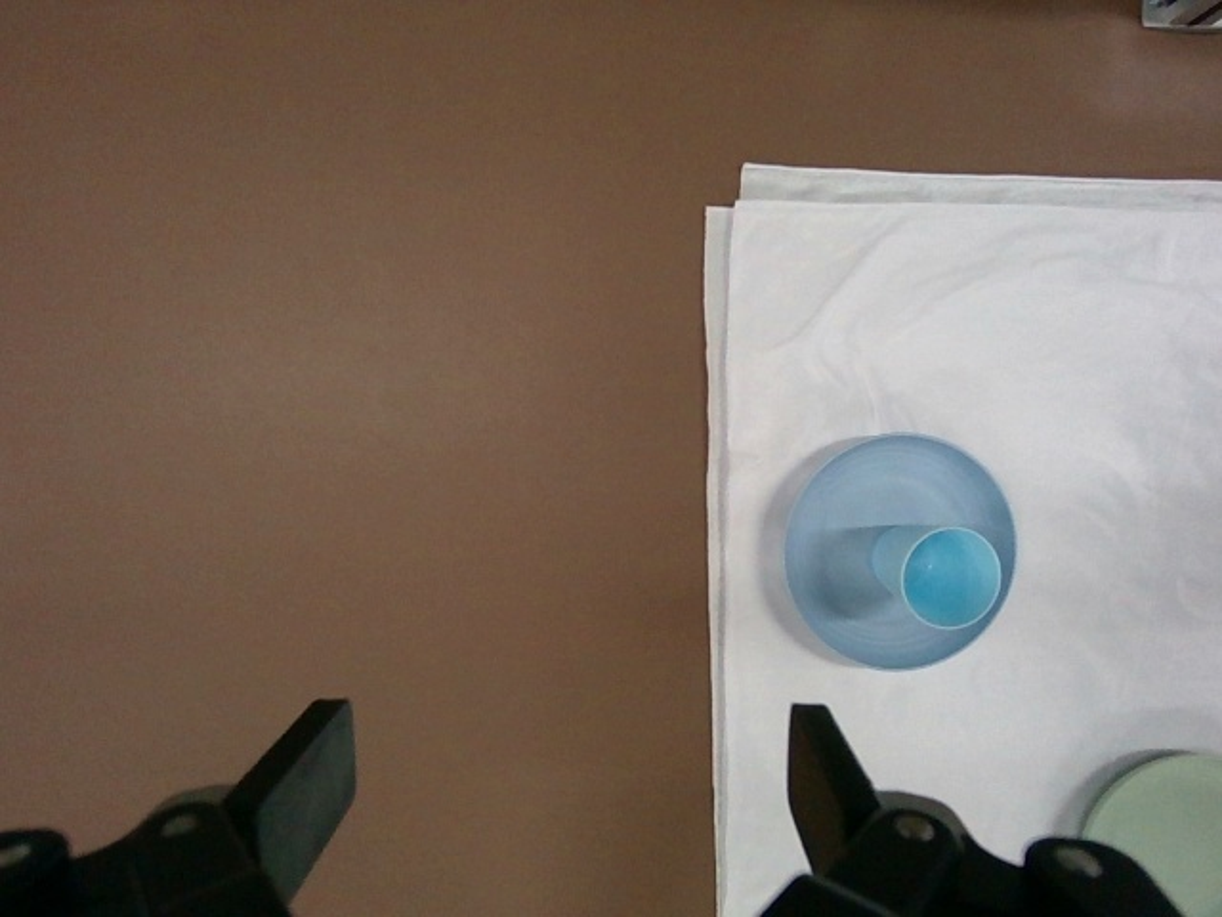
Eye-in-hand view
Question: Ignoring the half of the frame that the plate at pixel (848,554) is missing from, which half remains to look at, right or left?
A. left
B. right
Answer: B

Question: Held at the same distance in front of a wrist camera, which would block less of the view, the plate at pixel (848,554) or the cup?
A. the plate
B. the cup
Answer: B

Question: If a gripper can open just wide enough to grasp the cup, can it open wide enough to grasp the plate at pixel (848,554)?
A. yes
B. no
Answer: B

